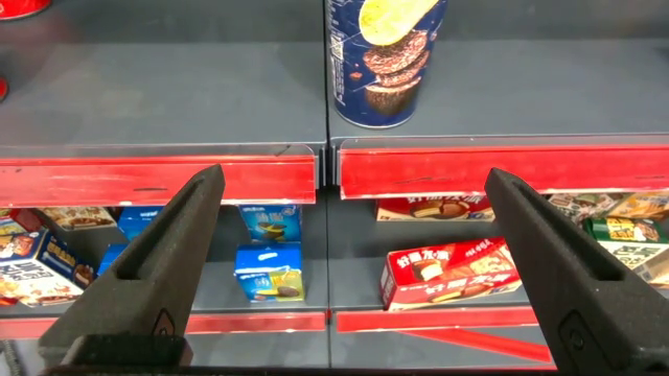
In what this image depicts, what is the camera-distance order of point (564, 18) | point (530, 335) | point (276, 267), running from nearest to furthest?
point (564, 18)
point (276, 267)
point (530, 335)

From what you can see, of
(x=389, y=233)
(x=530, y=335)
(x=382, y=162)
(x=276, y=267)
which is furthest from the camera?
(x=530, y=335)

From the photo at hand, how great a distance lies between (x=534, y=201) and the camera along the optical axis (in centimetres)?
10.2

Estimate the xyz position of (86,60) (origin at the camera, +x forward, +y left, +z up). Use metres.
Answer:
(0.321, 0.233, 0.121)

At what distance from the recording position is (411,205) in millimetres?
589

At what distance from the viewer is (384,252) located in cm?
58.4

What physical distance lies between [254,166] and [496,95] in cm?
20.2

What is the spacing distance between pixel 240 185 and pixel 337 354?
0.566m

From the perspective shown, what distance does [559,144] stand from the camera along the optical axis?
0.253 meters

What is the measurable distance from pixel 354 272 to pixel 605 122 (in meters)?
0.399

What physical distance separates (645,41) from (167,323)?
440 millimetres

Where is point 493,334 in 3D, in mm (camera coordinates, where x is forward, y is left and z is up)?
(734, -349, -320)

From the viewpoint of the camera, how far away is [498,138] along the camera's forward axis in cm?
25.1

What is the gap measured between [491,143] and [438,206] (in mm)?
350

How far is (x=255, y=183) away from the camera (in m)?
0.264

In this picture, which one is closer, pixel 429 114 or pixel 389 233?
pixel 429 114

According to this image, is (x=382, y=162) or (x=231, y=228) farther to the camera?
(x=231, y=228)

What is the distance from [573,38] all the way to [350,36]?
249 mm

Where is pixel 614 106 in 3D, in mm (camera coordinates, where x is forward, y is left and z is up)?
(268, -223, 65)

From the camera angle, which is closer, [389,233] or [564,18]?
[564,18]

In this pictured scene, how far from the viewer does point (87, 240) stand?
602mm

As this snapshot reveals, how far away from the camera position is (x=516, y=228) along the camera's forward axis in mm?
104

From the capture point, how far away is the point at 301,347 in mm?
647
